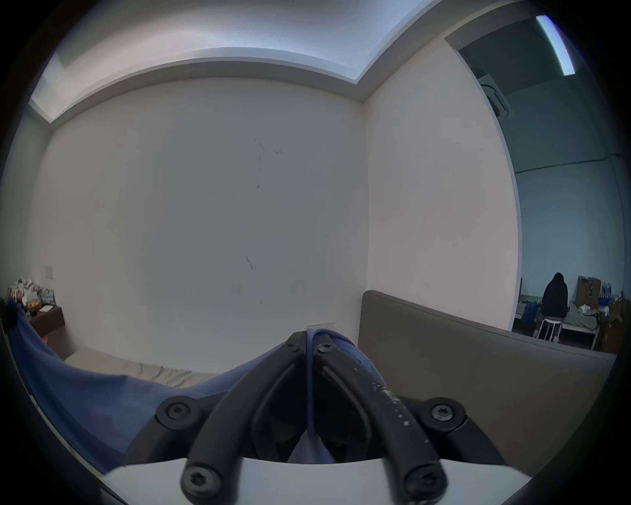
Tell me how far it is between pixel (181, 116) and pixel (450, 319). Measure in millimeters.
approximately 1661mm
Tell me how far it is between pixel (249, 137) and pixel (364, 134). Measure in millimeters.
approximately 775mm
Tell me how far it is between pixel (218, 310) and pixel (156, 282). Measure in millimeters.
approximately 372mm
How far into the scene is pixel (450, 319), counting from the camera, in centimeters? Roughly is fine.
approximately 52cm
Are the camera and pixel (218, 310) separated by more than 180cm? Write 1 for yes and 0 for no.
0
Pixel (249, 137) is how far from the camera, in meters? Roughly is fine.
approximately 0.87m
